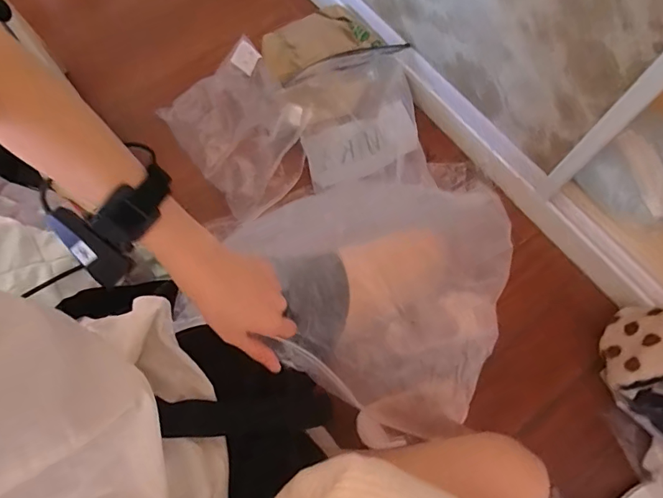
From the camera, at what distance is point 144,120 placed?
44.63 inches

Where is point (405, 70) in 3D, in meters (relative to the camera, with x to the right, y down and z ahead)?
(0.175, -0.420, 1.032)

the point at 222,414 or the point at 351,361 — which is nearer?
the point at 222,414

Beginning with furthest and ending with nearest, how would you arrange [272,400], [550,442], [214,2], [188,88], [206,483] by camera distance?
[214,2] > [188,88] > [550,442] > [272,400] > [206,483]

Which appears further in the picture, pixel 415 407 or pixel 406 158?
pixel 406 158

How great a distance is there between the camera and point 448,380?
20.41 inches

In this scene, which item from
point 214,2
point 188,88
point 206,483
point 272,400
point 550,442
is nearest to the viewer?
point 206,483

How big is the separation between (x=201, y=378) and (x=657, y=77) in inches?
29.76

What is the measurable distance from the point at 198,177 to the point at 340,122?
357mm

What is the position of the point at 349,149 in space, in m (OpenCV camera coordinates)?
(0.041, -0.234, 1.024)

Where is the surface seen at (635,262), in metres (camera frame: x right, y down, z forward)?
(0.675, 0.030, 0.972)

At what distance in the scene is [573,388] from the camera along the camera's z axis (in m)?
0.95

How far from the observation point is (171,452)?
1.192 feet

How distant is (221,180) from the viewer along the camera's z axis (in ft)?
3.28

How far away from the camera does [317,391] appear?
17.23 inches

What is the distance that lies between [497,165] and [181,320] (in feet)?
2.77

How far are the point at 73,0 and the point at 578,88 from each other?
4.547 ft

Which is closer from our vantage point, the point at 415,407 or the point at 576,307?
the point at 415,407

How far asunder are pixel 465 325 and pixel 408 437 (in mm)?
147

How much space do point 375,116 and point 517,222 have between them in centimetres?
42.4

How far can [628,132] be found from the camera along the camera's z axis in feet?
2.92

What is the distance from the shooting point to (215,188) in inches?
40.01

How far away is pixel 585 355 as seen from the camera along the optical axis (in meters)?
0.94
